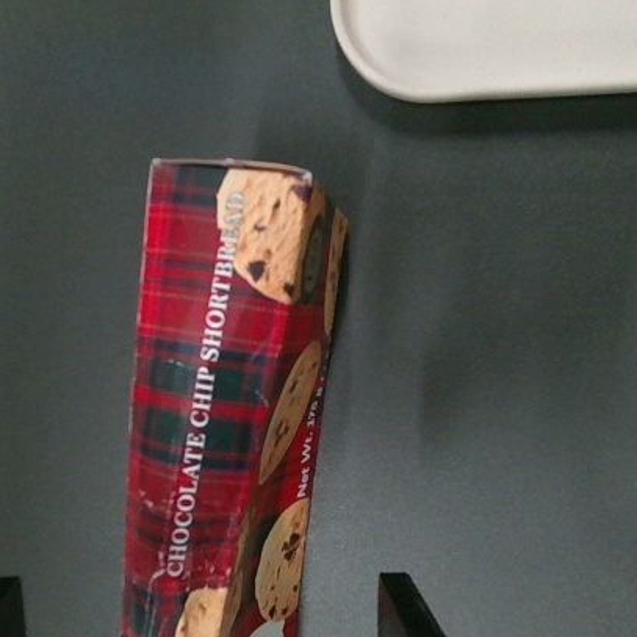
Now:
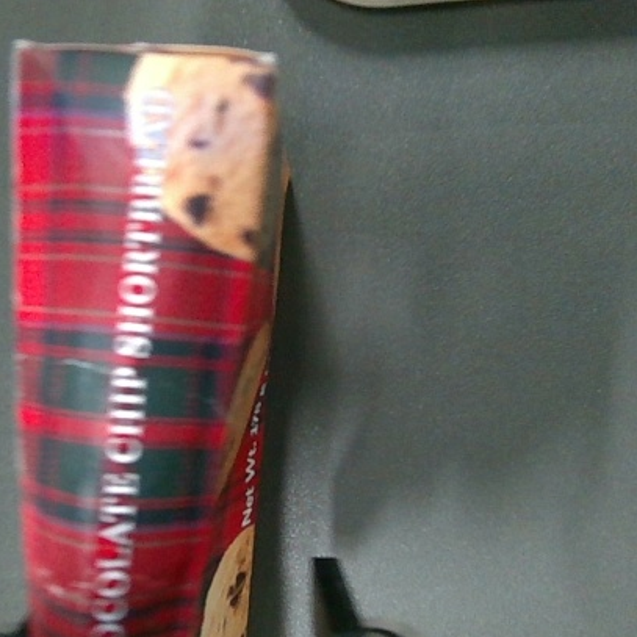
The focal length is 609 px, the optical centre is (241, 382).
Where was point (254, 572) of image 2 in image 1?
[307, 537]
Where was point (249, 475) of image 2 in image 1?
[305, 457]
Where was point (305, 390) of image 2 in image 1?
[355, 393]
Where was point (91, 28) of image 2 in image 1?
[198, 109]
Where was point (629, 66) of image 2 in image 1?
[616, 151]
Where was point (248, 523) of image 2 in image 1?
[302, 495]
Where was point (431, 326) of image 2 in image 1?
[456, 346]
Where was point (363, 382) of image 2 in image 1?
[401, 388]
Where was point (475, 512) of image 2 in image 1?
[487, 494]
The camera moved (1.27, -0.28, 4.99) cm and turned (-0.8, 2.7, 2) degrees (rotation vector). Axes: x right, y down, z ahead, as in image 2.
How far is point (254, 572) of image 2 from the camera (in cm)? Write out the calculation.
In image 1: (307, 537)
Lens distortion: small
Without the rotation = (307, 537) rotated by (0.8, -2.7, -2) degrees = (283, 525)
Parallax in y = 525 - 572 = -47 px
Pixels from centre = 525 - 382 = 143 px
Depth = (focal length · move down - pixels from centre · move ahead) / parallax = (609 · (-0.28) - 143 · 4.99) / (-47) = (-170.52 - 713.57) / (-47) = -884.09 / (-47) = 18.8 cm
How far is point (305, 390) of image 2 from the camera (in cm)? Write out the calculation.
In image 1: (355, 393)
Lens distortion: small
Without the rotation = (355, 393) rotated by (0.8, -2.7, -2) degrees = (326, 381)
Parallax in x = 326 - 305 = 21 px
Pixels from centre = 326 - 241 = 85 px
Depth = (focal length · move right - pixels from centre · move ahead) / parallax = (609 · 1.27 - 85 · 4.99) / 21 = (773.43 - 424.15) / 21 = 349.28 / 21 = 16.6 cm
